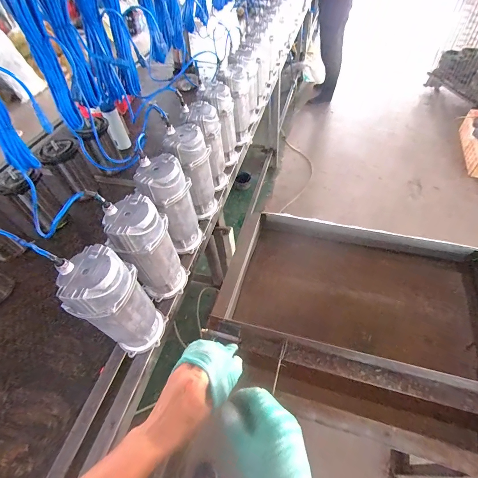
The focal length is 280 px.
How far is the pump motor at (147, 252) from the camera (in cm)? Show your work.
Edges: (111, 204), (182, 291)
Actual size ≈ 28.9 cm
Size in pixels = √((182 − 111)² + (291 − 204)²) = 112 px
Distance from the camera = focal length × actual size ÷ size in pixels = 280 × 28.9 ÷ 112 = 72.2 cm
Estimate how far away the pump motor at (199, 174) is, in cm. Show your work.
Edges: (170, 125), (214, 213)
Actual size ≈ 32.3 cm
Size in pixels = √((214 − 170)² + (213 − 125)²) = 98 px
Distance from the camera = focal length × actual size ÷ size in pixels = 280 × 32.3 ÷ 98 = 92.3 cm
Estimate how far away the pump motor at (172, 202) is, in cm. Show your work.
Edges: (143, 157), (200, 245)
Actual size ≈ 30.7 cm
Size in pixels = √((200 − 143)² + (245 − 157)²) = 105 px
Distance from the camera = focal length × actual size ÷ size in pixels = 280 × 30.7 ÷ 105 = 81.9 cm
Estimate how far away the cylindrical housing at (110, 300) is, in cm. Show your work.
Edges: (60, 264), (160, 339)
Actual size ≈ 28.5 cm
Size in pixels = √((160 − 60)² + (339 − 264)²) = 125 px
Distance from the camera = focal length × actual size ÷ size in pixels = 280 × 28.5 ÷ 125 = 63.8 cm
